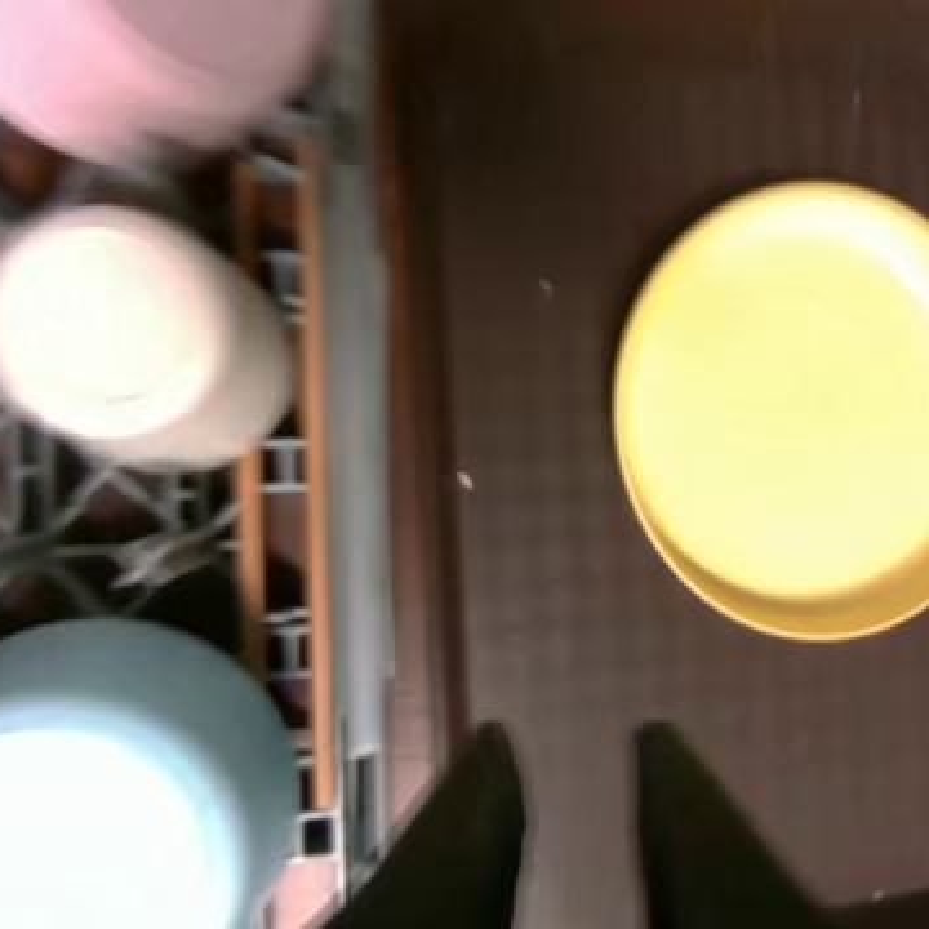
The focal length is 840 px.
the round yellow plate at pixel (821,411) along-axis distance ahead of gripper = 10 inches
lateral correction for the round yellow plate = right
